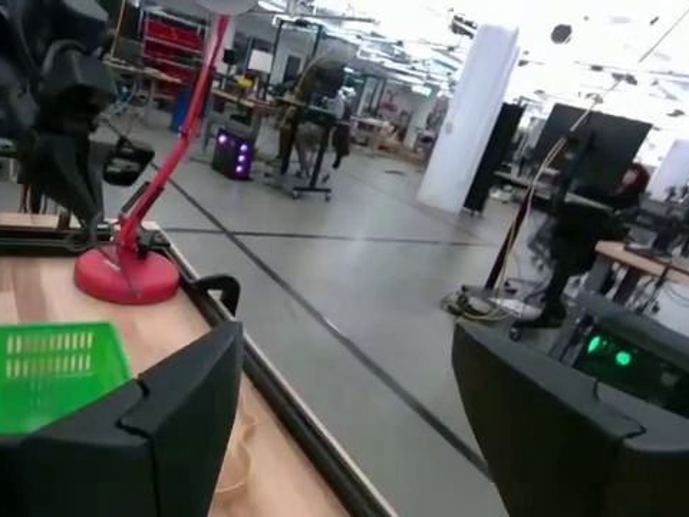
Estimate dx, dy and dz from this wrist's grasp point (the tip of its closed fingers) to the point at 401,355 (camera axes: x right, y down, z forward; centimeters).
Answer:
(31.1, 52.4, 254.0)

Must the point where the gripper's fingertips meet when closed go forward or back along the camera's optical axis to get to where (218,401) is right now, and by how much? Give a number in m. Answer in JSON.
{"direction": "back", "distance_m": 0.025}

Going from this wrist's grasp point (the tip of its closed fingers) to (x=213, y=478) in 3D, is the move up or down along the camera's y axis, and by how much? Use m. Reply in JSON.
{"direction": "down", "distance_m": 0.021}

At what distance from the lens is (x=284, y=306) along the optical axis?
2741 mm

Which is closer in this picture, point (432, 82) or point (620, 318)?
point (620, 318)

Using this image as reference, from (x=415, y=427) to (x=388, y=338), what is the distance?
0.774 metres

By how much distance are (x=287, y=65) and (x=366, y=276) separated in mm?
2969

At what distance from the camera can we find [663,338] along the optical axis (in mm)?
2482

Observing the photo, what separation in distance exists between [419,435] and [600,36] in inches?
193.20

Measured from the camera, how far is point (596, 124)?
297.0cm

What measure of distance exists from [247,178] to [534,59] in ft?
11.508

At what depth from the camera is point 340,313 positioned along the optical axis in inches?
113.92

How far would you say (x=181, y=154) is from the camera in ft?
2.410

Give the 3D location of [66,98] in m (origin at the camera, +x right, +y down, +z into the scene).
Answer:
(-0.239, -0.138, 0.381)

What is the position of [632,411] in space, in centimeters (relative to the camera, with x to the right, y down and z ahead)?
(4.0, 2.1, 6.7)

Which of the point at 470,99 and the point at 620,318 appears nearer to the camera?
the point at 620,318

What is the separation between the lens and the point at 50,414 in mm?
407

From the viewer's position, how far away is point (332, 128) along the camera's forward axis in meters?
5.158

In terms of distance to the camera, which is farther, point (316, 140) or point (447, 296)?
point (316, 140)

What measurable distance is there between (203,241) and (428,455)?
211.3 cm

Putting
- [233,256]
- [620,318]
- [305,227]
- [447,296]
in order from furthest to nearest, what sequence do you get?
1. [305,227]
2. [447,296]
3. [233,256]
4. [620,318]

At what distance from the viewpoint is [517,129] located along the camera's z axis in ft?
18.163

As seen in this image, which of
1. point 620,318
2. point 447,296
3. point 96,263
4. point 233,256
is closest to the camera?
point 96,263

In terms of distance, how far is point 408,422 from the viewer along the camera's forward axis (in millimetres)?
2081

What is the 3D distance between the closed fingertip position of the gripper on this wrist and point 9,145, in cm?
42.0

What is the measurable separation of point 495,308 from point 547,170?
1016 millimetres

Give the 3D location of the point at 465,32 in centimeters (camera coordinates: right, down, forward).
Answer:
(138.6, -260.4, 549.9)
